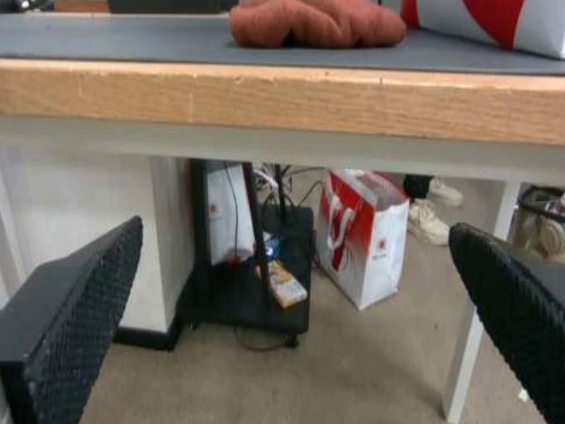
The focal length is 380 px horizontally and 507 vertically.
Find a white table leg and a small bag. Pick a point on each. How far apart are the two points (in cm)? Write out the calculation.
White table leg: pixel (470, 337), depth: about 91.9 cm
Small bag: pixel (362, 212), depth: about 129.8 cm
Gap in the image plane: about 28.7 cm
Depth gap = 129.8 - 91.9 = 37.9 cm
Straight-line distance = sqrt(gap in the image plane^2 + depth gap^2) = sqrt(28.7^2 + 37.9^2) = 47.5 cm
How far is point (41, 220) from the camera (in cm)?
111.9
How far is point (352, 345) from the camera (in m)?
1.22
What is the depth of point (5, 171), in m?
1.08
